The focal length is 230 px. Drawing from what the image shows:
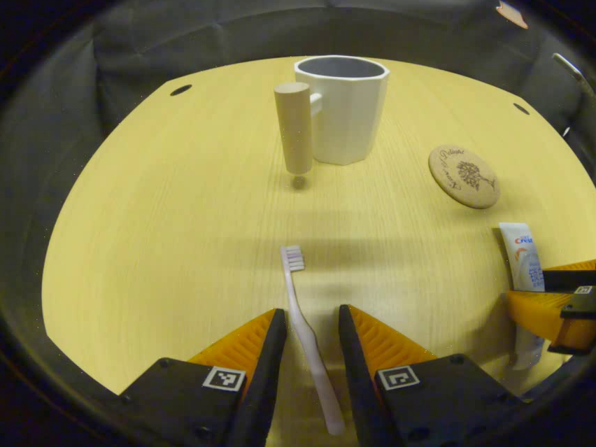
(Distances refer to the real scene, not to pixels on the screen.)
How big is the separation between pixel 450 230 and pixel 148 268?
293 mm

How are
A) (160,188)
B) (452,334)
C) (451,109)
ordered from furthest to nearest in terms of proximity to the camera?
(451,109)
(160,188)
(452,334)

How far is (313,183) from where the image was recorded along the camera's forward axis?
0.21 metres

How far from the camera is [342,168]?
0.719 feet

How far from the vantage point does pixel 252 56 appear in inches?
18.83

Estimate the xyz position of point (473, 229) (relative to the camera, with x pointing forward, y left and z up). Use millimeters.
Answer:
(171, -173, -8)

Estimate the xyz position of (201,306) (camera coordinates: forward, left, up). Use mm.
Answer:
(160, 80, -77)

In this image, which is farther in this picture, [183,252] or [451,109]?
[451,109]

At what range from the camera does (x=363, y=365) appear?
0.247ft

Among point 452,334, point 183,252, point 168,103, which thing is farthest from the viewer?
point 168,103

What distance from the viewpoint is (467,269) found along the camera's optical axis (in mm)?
153

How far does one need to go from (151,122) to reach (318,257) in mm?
434

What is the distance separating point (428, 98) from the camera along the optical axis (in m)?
0.29

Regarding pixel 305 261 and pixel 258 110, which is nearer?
pixel 305 261

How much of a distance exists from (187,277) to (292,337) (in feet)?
0.34

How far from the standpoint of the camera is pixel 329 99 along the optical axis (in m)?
0.15

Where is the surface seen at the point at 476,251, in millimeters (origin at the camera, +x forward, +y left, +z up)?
(160, -168, -31)

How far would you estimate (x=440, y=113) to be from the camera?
266mm

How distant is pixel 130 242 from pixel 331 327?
0.739 ft

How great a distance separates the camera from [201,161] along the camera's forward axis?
0.806 ft

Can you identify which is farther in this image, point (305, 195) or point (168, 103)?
point (168, 103)

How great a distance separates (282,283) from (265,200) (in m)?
0.09

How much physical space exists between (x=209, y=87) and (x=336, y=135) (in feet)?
1.29
